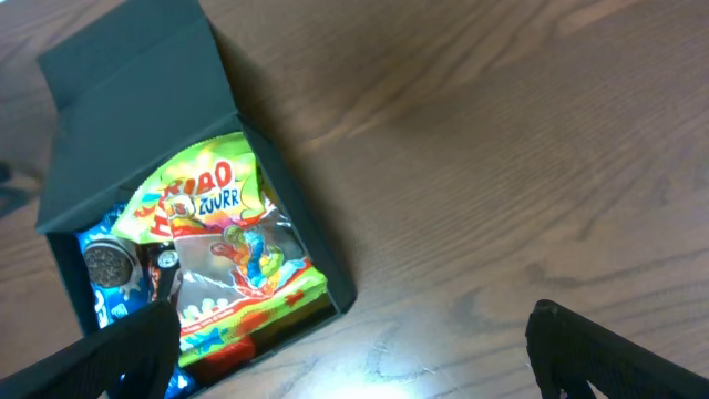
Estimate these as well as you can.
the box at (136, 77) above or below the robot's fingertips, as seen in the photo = above
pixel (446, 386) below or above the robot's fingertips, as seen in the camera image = below
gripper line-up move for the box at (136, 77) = 0.23 meters to the left, then 0.03 meters up
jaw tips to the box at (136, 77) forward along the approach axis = 0.32 meters
